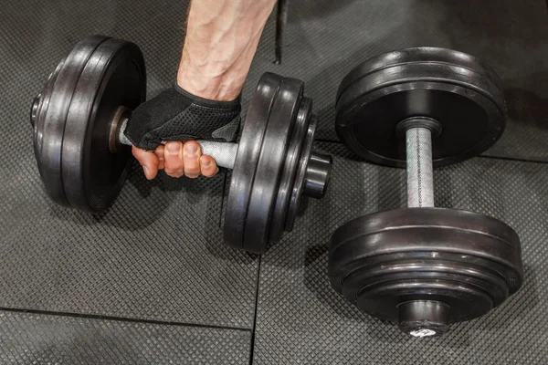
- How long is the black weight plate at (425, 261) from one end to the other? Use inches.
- Probably 8.9 in.
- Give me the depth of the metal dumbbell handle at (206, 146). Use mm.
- About 979 mm.
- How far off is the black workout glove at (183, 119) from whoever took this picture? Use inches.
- Around 37.6 in.
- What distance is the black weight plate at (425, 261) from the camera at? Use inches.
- That's 35.0 in.
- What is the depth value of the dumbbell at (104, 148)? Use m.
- I'd say 0.995 m.
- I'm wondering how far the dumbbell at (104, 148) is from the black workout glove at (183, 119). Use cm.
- Around 11.9 cm, point to point.
